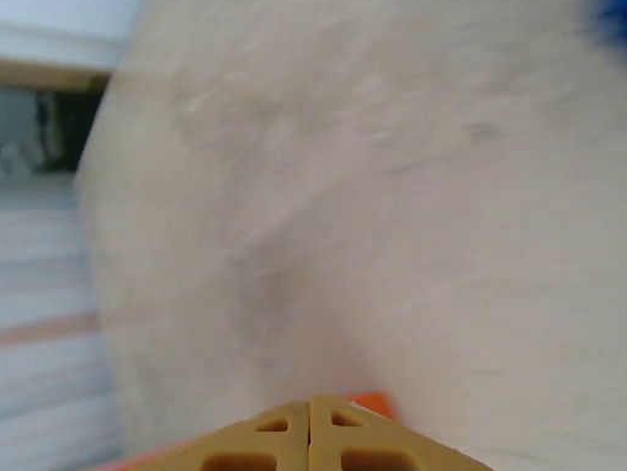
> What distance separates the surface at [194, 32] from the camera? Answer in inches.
16.7 in
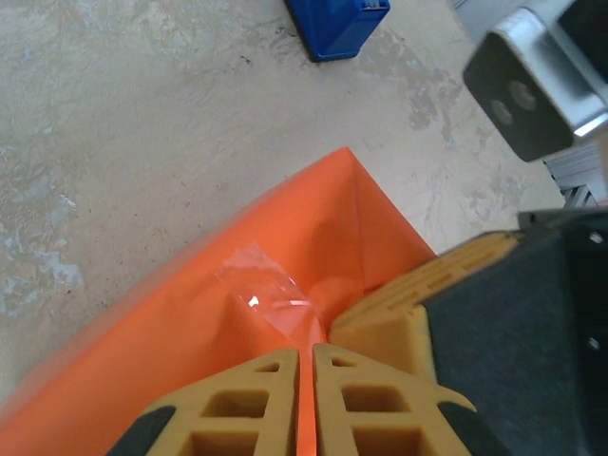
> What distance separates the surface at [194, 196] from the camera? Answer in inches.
10.5 in
